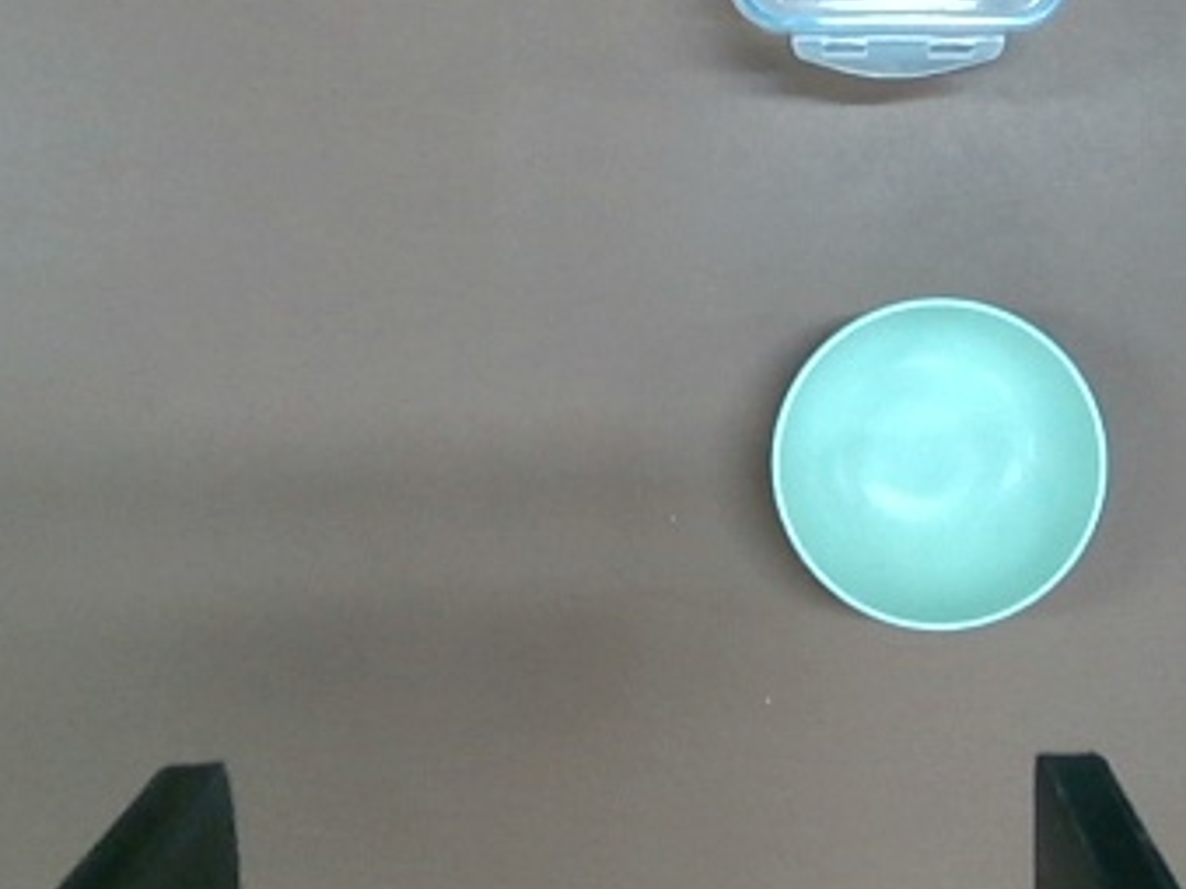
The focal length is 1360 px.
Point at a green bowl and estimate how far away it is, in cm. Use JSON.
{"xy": [939, 442], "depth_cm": 58.0}
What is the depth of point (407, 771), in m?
0.602
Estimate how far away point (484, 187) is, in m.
0.597
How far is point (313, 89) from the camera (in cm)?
59.9
